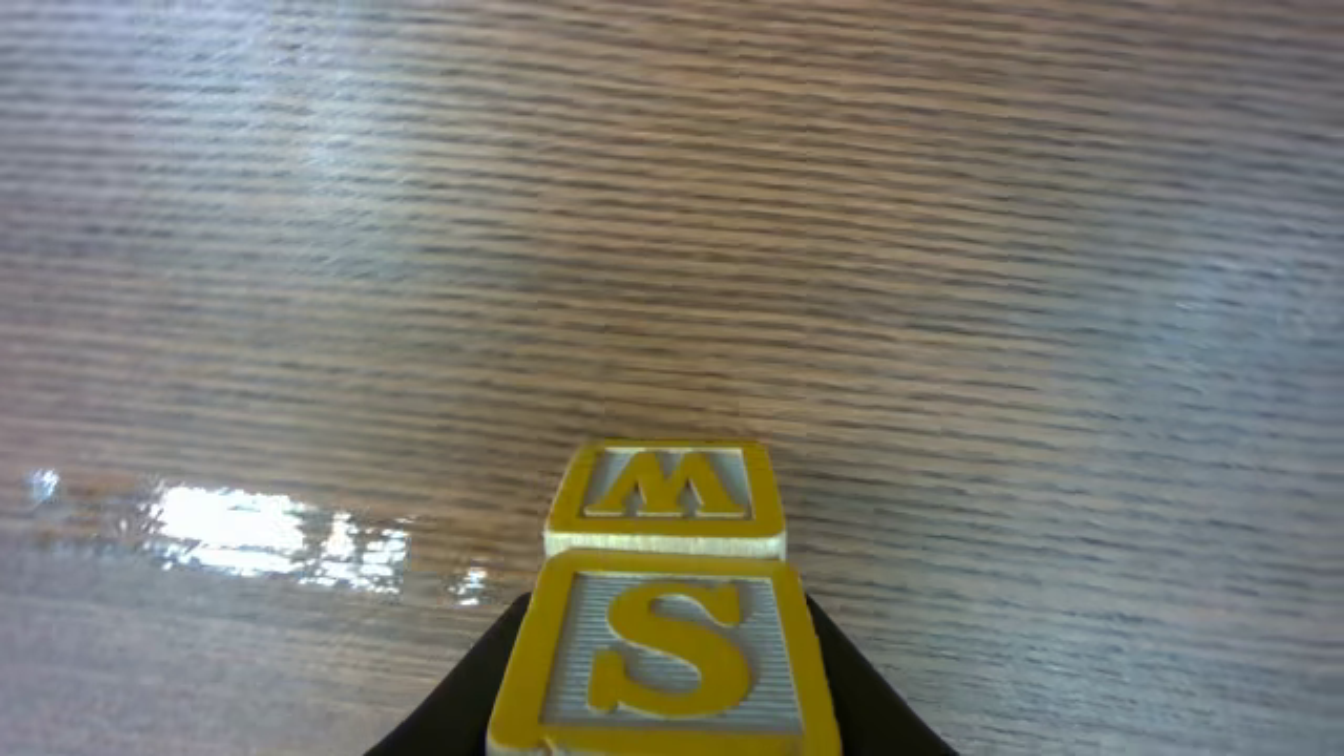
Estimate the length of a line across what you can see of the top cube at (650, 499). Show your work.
Physical span ≈ 3.0 cm
Edge pixels: (555, 499), (780, 499)
Span in the image = 780 - 555 = 225 px
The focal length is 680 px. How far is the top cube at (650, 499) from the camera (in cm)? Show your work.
Distance from the camera = focal length · physical span / span in the image = 680 · 3.0 / 225 = 9.1 cm
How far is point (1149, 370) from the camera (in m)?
0.10
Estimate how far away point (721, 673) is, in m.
0.07
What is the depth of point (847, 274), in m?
0.10
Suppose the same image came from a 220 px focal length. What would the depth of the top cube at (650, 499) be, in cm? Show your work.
Distance from the camera = focal length · physical span / span in the image = 220 · 3.0 / 225 = 2.9 cm
